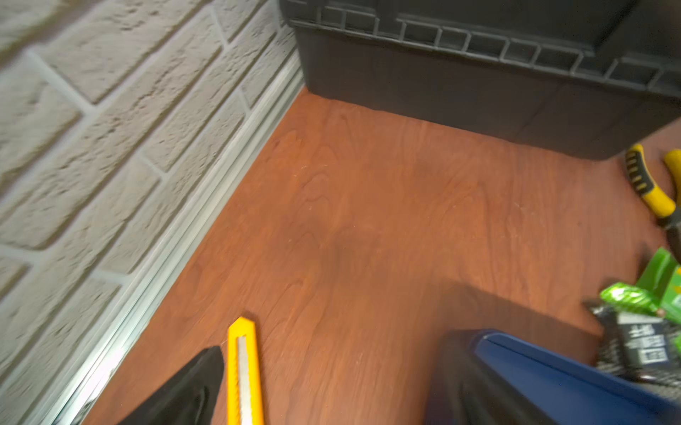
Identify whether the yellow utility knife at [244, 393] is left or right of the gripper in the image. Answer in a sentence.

Relative to the gripper, the yellow utility knife at [244, 393] is on the left.

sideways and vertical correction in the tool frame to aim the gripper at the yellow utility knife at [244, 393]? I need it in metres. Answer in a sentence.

The alignment correction needed for the yellow utility knife at [244, 393] in gripper coordinates is 0.077 metres left and 0.126 metres down.

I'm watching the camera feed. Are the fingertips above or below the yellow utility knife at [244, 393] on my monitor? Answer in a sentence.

In the image, the fingertips are above the yellow utility knife at [244, 393].

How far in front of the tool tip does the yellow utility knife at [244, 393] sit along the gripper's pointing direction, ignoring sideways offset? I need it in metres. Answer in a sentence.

The yellow utility knife at [244, 393] lies ahead of the gripper tips, along the gripper axis, by 0.053 metres.

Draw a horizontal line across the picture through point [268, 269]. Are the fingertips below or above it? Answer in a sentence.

In the picture, the fingertips are below point [268, 269].

